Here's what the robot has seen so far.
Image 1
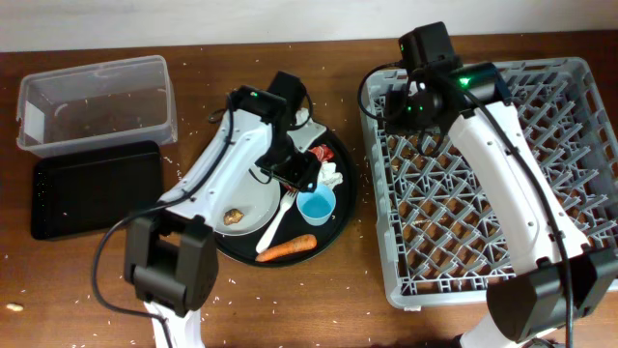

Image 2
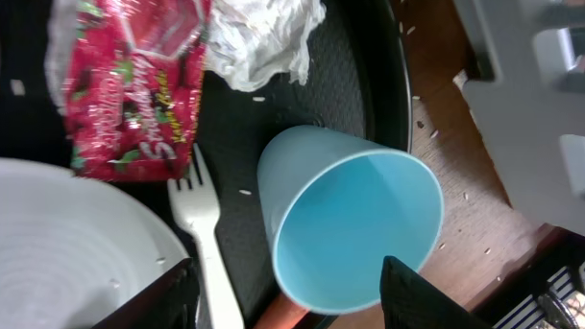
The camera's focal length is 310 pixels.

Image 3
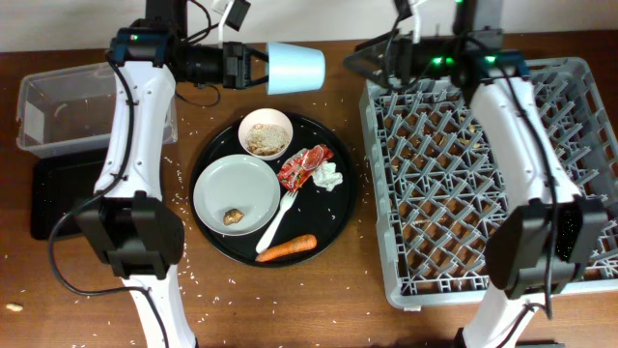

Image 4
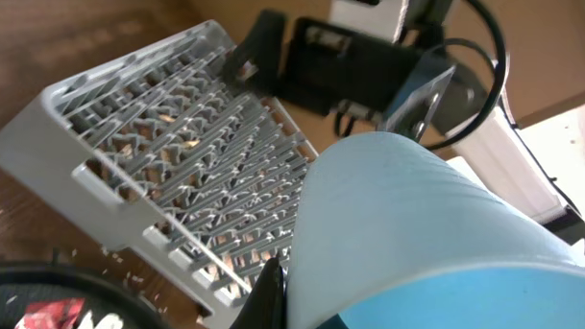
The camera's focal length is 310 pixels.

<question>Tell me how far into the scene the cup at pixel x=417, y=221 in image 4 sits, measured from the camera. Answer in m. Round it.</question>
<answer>Approx. 0.07 m</answer>
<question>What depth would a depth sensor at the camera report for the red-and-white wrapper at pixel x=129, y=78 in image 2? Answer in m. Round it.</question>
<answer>Approx. 0.14 m</answer>
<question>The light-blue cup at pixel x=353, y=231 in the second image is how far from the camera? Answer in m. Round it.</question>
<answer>Approx. 0.17 m</answer>
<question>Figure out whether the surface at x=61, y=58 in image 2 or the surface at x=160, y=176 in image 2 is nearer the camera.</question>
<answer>The surface at x=61, y=58 in image 2</answer>
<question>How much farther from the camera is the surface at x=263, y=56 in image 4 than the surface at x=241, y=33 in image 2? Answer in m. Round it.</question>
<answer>0.07 m</answer>
